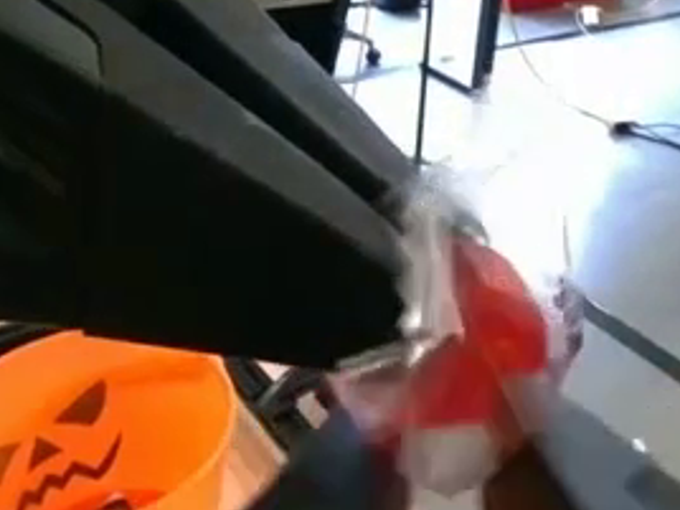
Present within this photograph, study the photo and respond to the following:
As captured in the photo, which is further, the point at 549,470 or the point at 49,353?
the point at 49,353

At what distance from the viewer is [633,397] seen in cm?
190.6

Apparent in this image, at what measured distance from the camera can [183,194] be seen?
7.9 centimetres

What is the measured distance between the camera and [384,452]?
7.8 cm

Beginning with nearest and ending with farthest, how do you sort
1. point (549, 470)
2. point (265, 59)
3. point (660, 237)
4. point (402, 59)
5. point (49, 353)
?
point (549, 470) < point (265, 59) < point (49, 353) < point (660, 237) < point (402, 59)

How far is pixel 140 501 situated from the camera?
499 millimetres

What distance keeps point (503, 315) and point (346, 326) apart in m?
0.01

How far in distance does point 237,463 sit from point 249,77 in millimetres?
487

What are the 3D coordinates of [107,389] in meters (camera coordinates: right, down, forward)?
(-0.135, 0.079, 0.489)

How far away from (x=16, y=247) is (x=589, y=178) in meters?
2.93

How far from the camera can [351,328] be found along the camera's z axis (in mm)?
79

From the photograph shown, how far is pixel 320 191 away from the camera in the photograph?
0.263 feet

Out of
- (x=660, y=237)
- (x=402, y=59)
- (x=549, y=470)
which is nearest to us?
(x=549, y=470)

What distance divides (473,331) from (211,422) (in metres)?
0.38

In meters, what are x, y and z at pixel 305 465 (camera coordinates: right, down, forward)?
(-0.003, 0.019, 0.075)

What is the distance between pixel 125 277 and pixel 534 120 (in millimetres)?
3330

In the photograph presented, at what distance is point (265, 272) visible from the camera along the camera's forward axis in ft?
0.26

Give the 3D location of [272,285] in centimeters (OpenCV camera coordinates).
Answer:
(-0.6, 0.3, 8.0)

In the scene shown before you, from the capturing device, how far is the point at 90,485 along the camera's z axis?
49.5 centimetres

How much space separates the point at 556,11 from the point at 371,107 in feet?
6.05

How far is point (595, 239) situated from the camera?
8.234 ft

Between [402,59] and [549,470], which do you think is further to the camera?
[402,59]

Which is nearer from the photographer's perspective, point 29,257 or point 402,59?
point 29,257
